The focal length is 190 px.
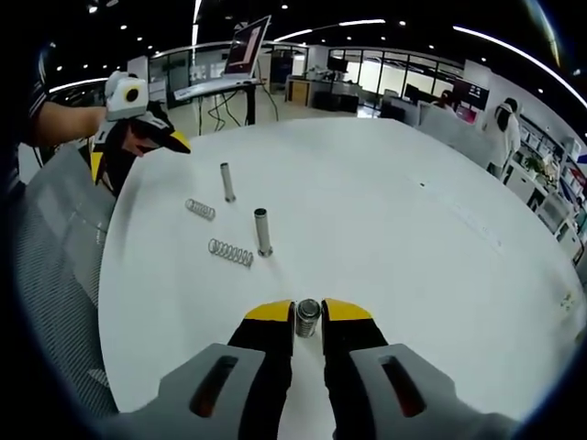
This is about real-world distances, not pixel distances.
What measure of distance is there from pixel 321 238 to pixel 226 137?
436 millimetres

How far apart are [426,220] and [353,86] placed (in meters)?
5.596

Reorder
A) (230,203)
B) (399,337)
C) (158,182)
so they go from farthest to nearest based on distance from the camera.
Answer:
(158,182) > (230,203) > (399,337)

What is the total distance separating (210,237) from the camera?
0.217 metres

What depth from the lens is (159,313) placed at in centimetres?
13.6

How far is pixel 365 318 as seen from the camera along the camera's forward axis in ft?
0.258

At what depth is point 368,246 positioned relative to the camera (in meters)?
0.224

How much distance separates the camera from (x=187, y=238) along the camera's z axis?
0.699 ft

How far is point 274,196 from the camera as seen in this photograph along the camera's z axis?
28.7cm

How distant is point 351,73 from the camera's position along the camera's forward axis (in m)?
4.532

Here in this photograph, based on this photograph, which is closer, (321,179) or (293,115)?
(321,179)

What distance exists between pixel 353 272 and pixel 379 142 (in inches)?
19.20

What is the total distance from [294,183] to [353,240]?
141 mm

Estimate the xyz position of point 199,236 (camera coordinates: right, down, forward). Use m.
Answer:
(-0.126, 0.024, 0.217)

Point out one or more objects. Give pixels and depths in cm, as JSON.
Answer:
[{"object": "spring", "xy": [308, 316], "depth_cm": 11.0}]

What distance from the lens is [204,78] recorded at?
368.9 cm

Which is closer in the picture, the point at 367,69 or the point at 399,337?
the point at 399,337

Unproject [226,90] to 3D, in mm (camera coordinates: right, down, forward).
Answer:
(-230, -390, 472)
